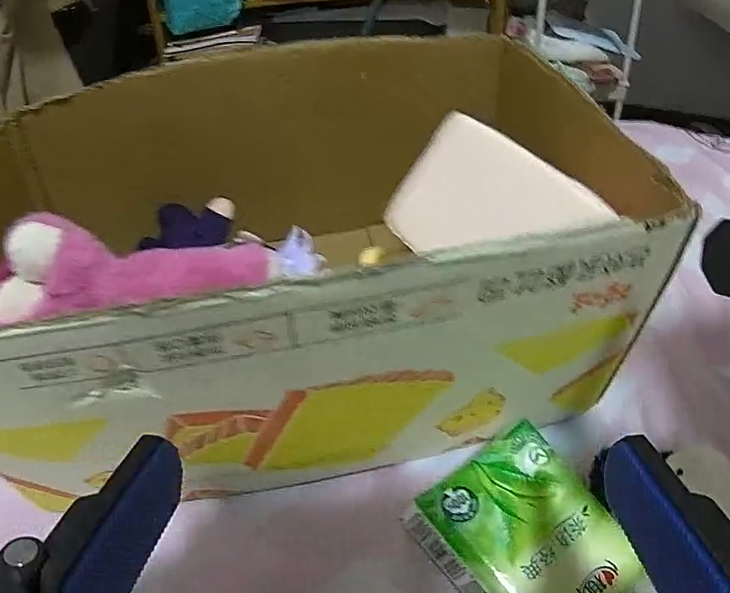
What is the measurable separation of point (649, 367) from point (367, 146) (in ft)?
0.576

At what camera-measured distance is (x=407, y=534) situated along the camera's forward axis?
0.175 metres

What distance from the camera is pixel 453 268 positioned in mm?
117

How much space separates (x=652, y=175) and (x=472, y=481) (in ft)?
0.378

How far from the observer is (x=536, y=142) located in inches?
8.55

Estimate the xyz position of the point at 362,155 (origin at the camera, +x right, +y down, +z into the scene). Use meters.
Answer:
(-0.002, -0.070, 0.253)

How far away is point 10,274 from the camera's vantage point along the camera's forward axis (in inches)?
5.34

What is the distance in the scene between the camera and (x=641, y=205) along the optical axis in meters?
0.154

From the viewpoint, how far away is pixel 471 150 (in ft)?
0.548

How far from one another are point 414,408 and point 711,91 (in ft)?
4.985

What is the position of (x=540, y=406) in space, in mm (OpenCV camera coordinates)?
(66, 42, 187)

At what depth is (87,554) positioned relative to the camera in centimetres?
6.9

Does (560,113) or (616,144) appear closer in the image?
(616,144)

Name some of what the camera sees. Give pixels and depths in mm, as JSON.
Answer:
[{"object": "pink plush", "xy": [106, 275], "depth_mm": 145}, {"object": "purple doll", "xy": [190, 226], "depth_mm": 222}, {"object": "green tissue pack", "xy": [526, 558], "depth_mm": 139}, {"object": "cardboard box", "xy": [316, 359], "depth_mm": 131}, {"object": "swirl-roll cushion", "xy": [490, 191], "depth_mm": 158}]

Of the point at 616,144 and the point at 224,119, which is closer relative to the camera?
the point at 616,144

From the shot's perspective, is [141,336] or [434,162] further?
[434,162]

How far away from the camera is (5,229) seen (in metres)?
0.183

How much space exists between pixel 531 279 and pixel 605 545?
95 millimetres
